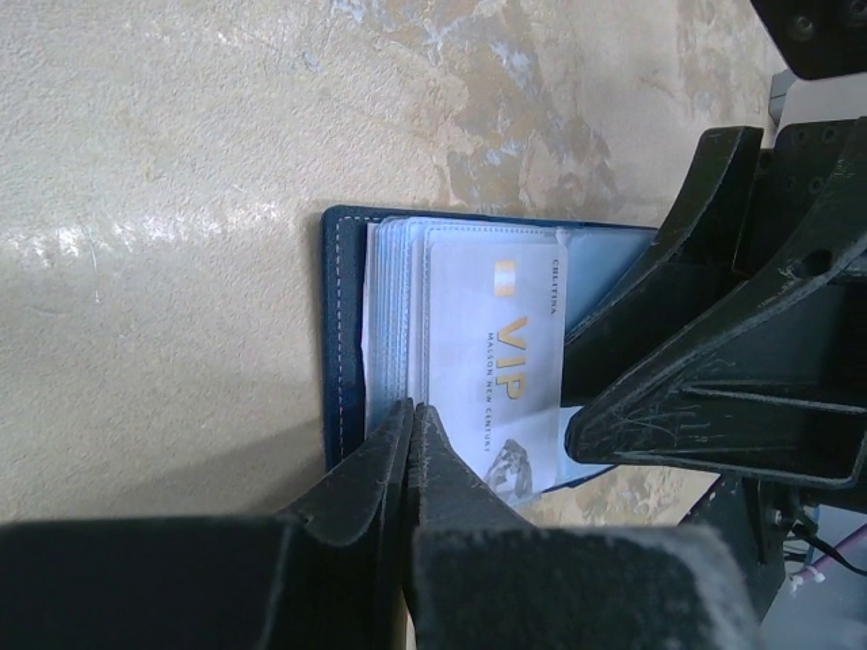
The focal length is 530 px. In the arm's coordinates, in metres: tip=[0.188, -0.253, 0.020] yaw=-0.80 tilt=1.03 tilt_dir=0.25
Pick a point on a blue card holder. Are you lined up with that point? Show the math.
Blue card holder: pixel (344, 222)
Spot straight below the gripper: (387, 411)
Gap right in the picture ≈ -0.019 m
Gap up in the picture ≈ 0.052 m
Picture right, in the arm's axes = (cos(yaw), sin(yaw)) = (cos(-0.80), sin(-0.80)) = (0.697, -0.717)
Picture up, in the arm's axes = (-sin(yaw), cos(yaw)) = (0.717, 0.697)
Move = gap right × picture right + gap up × picture up = -0.019 × (0.697, -0.717) + 0.052 × (0.717, 0.697) = (0.024, 0.050) m
Goal = tip + move = (0.188, -0.253) + (0.024, 0.050) = (0.212, -0.203) m
Distance to move = √(0.024² + 0.050²) = 0.055 m
Lined up (within 0.02 m)? 0.055 ≥ 0.02, so no
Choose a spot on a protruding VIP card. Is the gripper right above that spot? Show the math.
Protruding VIP card: pixel (497, 294)
Spot straight below the gripper: (387, 411)
Gap right in the picture ≈ 0.026 m
Gap up in the picture ≈ 0.035 m
Picture right, in the arm's axes = (cos(yaw), sin(yaw)) = (cos(-0.80), sin(-0.80)) = (0.697, -0.717)
Picture up, in the arm's axes = (-sin(yaw), cos(yaw)) = (0.717, 0.697)
Move = gap right × picture right + gap up × picture up = 0.026 × (0.697, -0.717) + 0.035 × (0.717, 0.697) = (0.043, 0.006) m
Goal = tip + move = (0.188, -0.253) + (0.043, 0.006) = (0.231, -0.247) m
Distance to move = √(0.043² + 0.006²) = 0.043 m
Lined up (within 0.02 m)? 0.043 ≥ 0.02, so no
